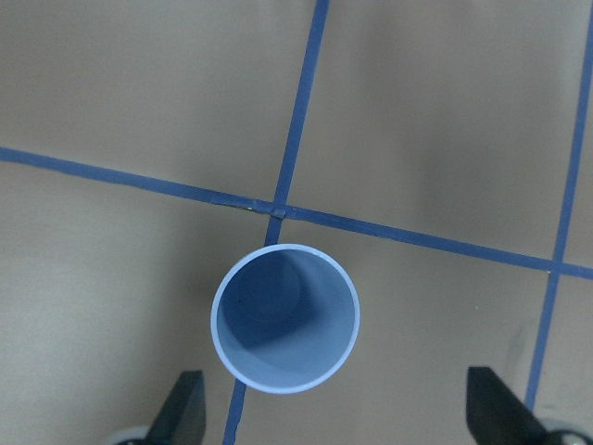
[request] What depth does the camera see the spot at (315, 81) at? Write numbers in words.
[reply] Thirty-three centimetres.
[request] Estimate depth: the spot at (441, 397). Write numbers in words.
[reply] Thirty-five centimetres.
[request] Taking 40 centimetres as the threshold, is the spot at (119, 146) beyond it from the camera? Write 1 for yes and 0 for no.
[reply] 0
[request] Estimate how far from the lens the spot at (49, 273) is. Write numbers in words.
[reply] Thirty centimetres.
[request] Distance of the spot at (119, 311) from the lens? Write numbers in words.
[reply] Thirty-one centimetres.
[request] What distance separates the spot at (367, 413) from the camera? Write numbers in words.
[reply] Thirty-four centimetres.
